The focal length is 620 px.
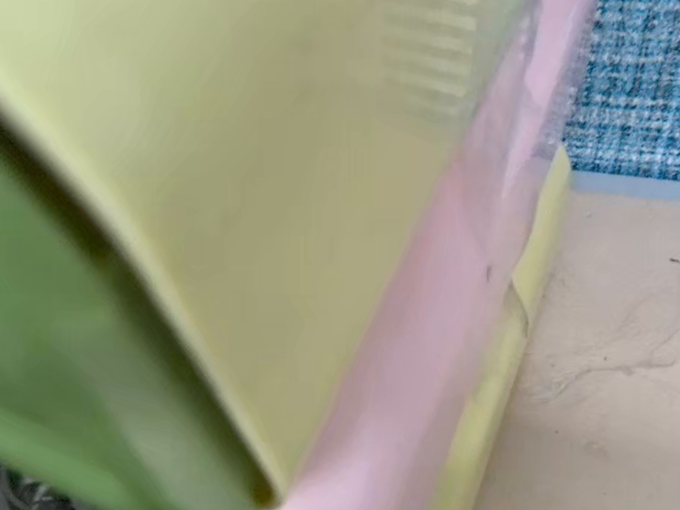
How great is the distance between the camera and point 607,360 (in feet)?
0.855

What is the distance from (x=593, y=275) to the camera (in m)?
0.293

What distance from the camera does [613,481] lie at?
0.736ft

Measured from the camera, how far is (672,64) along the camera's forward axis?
1.043 ft

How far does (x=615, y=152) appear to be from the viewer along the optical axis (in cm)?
35.7

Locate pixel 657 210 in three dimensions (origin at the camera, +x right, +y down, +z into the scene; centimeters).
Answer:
(16.6, -2.1, 31.4)

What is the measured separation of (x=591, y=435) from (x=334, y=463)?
185mm

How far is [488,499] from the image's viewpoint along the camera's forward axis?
0.747ft

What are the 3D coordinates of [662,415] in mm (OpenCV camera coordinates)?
(133, 62, 239)

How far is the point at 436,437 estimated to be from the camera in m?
0.113

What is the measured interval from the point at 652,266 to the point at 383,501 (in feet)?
0.807

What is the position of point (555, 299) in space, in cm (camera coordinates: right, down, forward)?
(10.3, 2.0, 28.7)

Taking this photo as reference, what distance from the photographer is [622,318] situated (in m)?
0.273

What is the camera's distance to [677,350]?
0.845 feet
